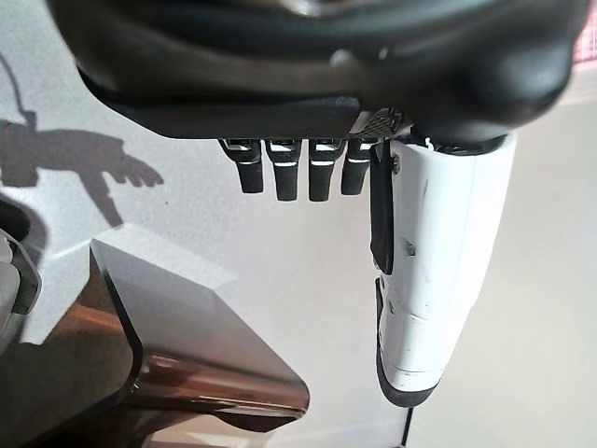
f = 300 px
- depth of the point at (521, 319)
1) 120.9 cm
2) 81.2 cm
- 1) 120.9 cm
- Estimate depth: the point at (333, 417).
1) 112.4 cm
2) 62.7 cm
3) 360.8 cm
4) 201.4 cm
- 1) 112.4 cm
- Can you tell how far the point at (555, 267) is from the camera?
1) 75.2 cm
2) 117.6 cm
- 2) 117.6 cm
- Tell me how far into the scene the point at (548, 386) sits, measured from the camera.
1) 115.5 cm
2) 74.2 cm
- 1) 115.5 cm
